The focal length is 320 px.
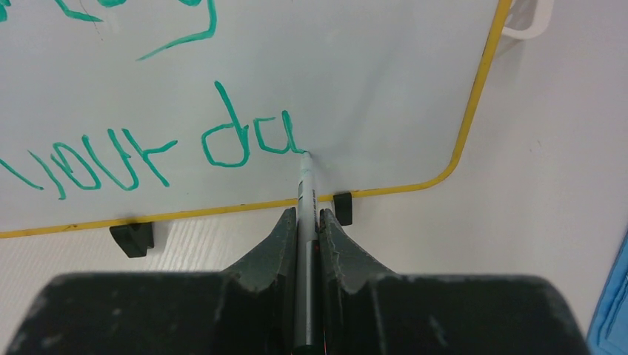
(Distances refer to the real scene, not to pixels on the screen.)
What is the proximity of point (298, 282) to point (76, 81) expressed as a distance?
152 mm

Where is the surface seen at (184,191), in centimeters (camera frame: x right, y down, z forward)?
(-8.6, 0.9, 21.6)

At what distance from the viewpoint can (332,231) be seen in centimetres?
11.0

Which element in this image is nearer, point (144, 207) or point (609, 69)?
point (144, 207)

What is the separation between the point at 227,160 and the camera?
0.202 m

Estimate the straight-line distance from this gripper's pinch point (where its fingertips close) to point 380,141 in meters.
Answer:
0.080

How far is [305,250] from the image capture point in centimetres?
11.0

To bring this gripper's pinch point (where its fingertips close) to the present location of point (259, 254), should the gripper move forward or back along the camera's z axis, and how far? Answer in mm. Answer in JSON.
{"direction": "back", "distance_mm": 59}

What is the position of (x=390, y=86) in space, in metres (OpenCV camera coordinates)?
(0.043, -0.051, 0.176)

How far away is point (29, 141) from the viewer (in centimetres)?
17.9

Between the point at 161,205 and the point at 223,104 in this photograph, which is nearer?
the point at 223,104

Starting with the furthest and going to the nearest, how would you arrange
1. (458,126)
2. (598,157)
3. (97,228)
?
1. (598,157)
2. (97,228)
3. (458,126)

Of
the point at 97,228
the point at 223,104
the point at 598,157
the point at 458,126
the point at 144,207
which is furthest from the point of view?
the point at 598,157

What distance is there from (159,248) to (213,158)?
0.103 m

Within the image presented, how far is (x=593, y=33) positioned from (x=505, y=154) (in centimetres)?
15.5

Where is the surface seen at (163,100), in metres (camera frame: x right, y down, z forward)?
(-0.080, -0.041, 0.170)

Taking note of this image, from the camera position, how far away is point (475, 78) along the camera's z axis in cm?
17.8

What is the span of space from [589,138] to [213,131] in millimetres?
321

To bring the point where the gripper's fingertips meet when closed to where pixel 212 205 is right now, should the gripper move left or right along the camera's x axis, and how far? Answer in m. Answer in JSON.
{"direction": "left", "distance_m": 0.070}

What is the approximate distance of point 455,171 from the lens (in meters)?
0.273

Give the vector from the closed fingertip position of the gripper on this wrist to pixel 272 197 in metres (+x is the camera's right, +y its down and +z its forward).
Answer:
(-0.027, -0.004, 0.078)

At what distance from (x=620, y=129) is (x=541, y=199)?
0.103 metres

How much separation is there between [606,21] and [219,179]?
38.7cm

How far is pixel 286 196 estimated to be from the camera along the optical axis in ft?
0.748

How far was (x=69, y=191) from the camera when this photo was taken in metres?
0.207

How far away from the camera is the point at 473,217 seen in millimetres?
266

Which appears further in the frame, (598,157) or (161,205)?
(598,157)
